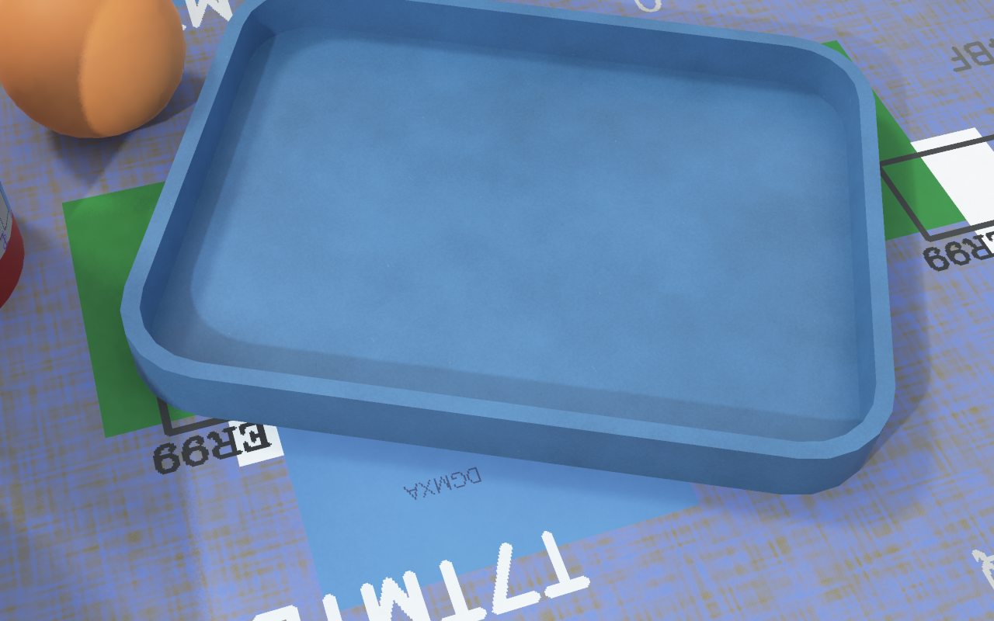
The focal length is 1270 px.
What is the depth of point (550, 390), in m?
0.370
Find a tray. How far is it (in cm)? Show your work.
Location: (527, 241)
Edge pixels: (165, 181), (886, 278)
Span in pixels = √((886 - 165)² + (278 - 181)²) = 727 px
Real span ≈ 21.9 cm
Distance from the camera = focal length × real span / span in pixels = 1270 × 21.9 / 727 = 38.3 cm
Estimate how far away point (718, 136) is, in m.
0.435
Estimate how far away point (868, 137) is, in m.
0.414
